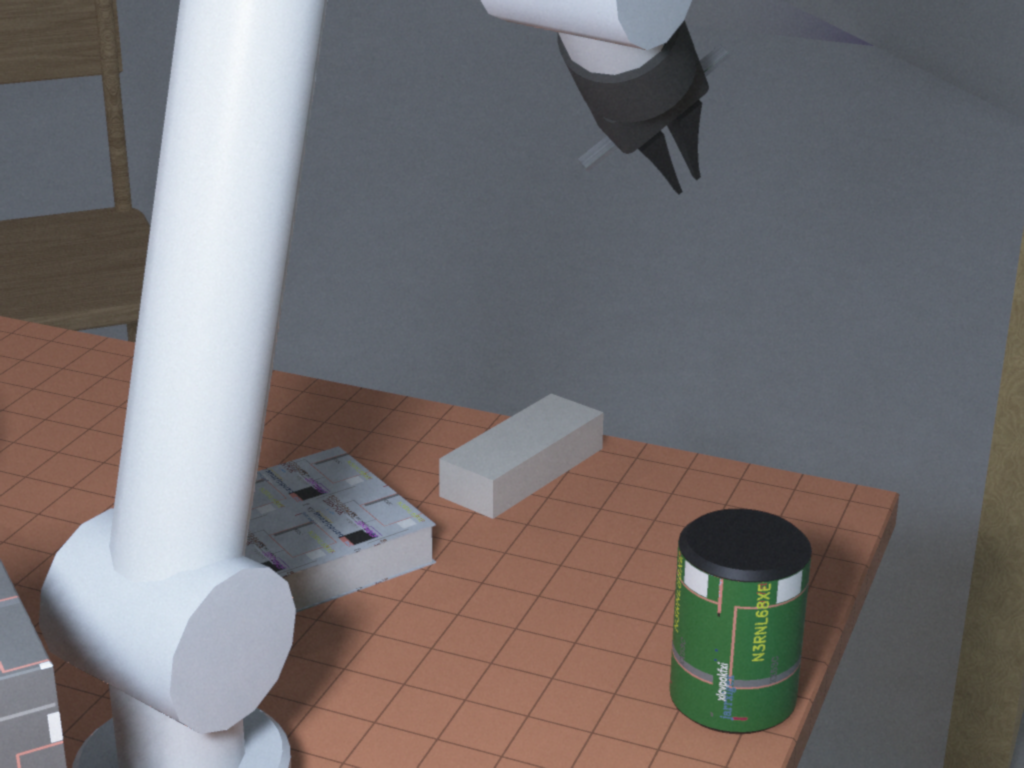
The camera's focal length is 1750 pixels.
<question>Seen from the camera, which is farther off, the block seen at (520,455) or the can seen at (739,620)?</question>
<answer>The block</answer>
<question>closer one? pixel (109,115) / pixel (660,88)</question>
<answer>Pixel (660,88)</answer>
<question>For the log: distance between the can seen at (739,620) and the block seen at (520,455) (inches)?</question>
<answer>11.9 inches</answer>
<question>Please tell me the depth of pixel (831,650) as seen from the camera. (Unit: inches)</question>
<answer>42.1 inches</answer>
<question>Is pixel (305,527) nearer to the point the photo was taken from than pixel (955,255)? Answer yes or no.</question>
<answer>Yes</answer>
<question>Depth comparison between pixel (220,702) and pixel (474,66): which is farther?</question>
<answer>Pixel (474,66)</answer>
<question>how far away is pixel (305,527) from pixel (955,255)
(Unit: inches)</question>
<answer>121.1 inches</answer>
